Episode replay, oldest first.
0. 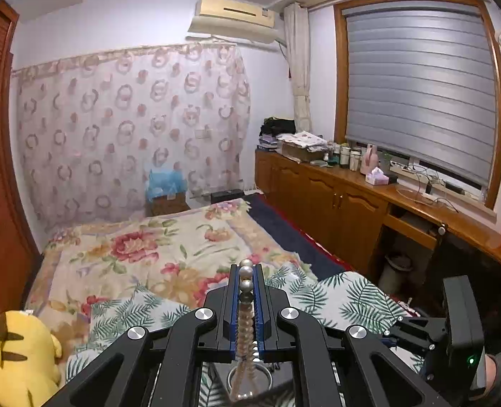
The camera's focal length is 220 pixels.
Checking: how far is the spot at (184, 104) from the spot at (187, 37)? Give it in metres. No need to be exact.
0.7 meters

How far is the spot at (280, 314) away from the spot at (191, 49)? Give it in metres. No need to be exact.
2.2 meters

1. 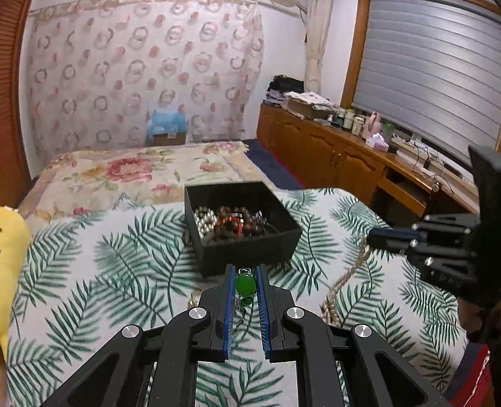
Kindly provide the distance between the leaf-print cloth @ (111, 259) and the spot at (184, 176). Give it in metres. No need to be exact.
0.9 meters

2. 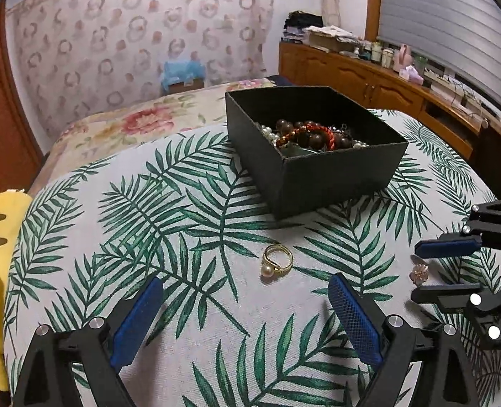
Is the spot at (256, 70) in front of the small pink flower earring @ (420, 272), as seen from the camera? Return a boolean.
false

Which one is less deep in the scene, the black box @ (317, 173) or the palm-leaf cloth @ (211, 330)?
the palm-leaf cloth

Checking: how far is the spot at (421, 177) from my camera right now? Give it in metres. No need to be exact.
0.2 meters

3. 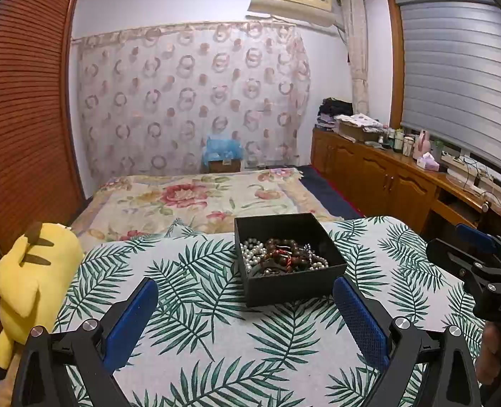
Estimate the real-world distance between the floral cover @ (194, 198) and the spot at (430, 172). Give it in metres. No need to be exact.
1.5 meters

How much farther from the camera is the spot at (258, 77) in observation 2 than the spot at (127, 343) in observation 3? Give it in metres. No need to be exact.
1.8 meters

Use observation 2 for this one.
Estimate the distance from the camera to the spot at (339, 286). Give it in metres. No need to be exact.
0.1 meters

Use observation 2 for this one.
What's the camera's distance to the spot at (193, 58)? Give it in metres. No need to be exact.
1.6 meters

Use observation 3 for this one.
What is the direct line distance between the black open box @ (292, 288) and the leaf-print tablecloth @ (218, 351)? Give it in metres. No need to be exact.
0.1 meters

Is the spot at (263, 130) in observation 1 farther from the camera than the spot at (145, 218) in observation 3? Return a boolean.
true

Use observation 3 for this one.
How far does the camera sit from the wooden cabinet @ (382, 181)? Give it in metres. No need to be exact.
1.4 meters

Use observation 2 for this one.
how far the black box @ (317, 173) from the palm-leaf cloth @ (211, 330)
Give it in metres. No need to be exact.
0.1 meters

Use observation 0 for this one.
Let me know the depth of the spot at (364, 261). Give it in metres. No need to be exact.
1.4 meters

